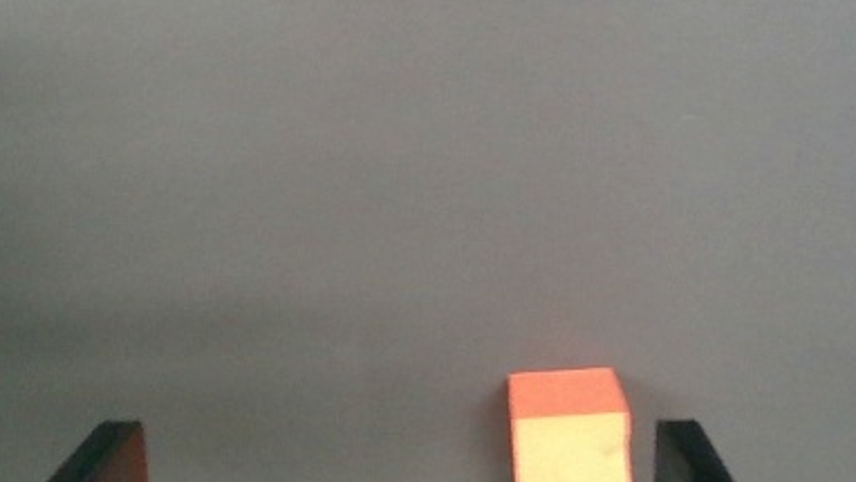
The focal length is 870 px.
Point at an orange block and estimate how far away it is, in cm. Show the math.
Position in the image: (565, 411)
Edge pixels: (514, 450), (628, 443)
Apparent span = √((628 − 514)² + (450 − 443)²) = 114 px
Real span ≈ 6.2 cm
Depth = focal length × real span ÷ apparent span = 870 × 6.2 ÷ 114 = 47.3 cm
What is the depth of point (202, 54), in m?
0.50
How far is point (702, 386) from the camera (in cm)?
51.9
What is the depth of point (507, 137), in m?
0.50
